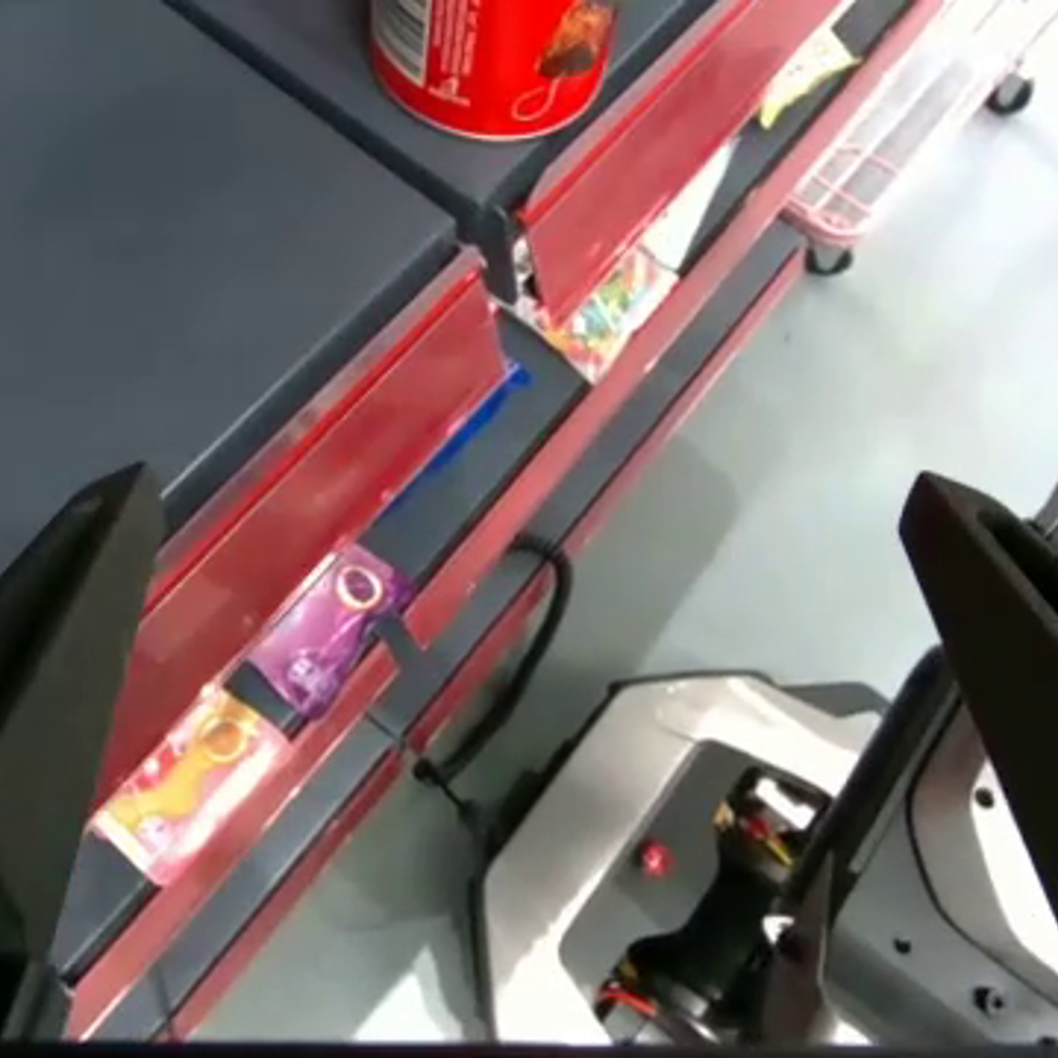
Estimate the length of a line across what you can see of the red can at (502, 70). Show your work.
Real size ≈ 6.0 cm
Endpoints: (377, 70), (603, 70)
Size in the image = 603 - 377 = 226 px
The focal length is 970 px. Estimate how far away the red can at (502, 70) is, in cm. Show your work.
Depth = focal length * real size / size in the image = 970 * 6.0 / 226 = 25.8 cm
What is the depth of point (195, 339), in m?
0.23
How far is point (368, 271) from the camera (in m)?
0.24
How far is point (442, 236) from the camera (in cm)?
24.8
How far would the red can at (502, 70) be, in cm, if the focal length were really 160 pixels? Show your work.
Depth = focal length * real size / size in the image = 160 * 6.0 / 226 = 4.2 cm
